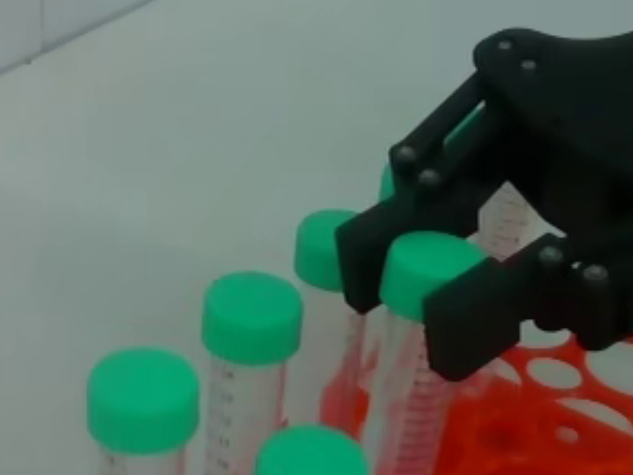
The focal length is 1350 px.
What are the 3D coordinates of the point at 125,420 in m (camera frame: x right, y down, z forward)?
(-0.034, 0.033, 0.244)

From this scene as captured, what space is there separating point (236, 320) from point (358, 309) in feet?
0.108

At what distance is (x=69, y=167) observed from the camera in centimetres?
55.5

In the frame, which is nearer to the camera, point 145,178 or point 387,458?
point 387,458

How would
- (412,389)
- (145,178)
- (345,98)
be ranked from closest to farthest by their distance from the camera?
(412,389) → (145,178) → (345,98)

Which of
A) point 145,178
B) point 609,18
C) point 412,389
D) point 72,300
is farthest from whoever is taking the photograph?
point 609,18

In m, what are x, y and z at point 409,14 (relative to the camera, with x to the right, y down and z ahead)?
(0.051, -0.122, 0.753)

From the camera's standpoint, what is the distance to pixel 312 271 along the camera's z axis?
30.0cm

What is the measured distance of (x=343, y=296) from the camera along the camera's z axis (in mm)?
302

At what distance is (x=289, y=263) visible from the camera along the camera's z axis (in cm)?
51.7

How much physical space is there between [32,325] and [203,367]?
60 millimetres

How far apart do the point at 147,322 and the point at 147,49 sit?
0.226m

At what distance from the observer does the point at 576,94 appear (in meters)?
0.285

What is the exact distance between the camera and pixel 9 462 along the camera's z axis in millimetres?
401

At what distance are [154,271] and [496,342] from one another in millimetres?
257

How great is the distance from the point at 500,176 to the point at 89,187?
278 mm

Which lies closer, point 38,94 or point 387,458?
point 387,458

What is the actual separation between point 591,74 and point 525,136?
0.020 meters

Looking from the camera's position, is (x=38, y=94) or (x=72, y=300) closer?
(x=72, y=300)

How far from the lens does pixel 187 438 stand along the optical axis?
252 millimetres

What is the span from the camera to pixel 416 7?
30.08 inches

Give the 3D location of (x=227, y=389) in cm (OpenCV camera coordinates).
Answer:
(-1.9, 3.2, 28.4)

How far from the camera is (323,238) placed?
29.9 cm
